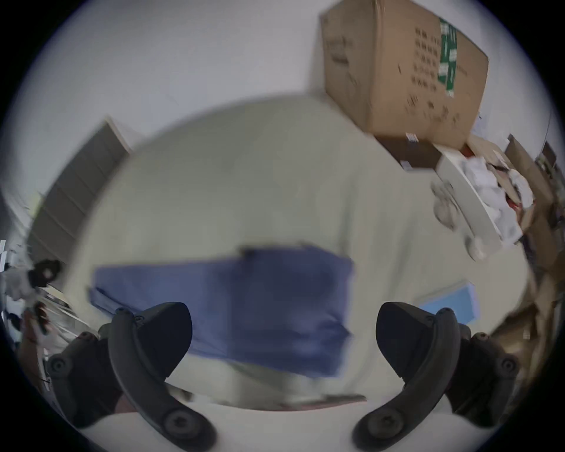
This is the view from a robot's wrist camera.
Report the depth value at the spot at column 146, row 244. Measure in mm. No need to be exact.
338 millimeters
Of the spot at column 321, row 234 and the spot at column 335, row 340, which sits deeper in the scene?
The spot at column 321, row 234
depth of the spot at column 289, row 259
Measure in mm. No need to be exact.
263 millimeters
What distance separates the spot at column 378, row 231 from the camera, in mm? No need to be exact.
267 millimeters
Is the spot at column 246, row 294 further back in the scene than the spot at column 340, row 192? Reply YES or NO.
NO
What's the straight distance from the spot at column 378, row 231 over to the spot at column 289, row 259, in mm? No need to be exact.
167 millimeters
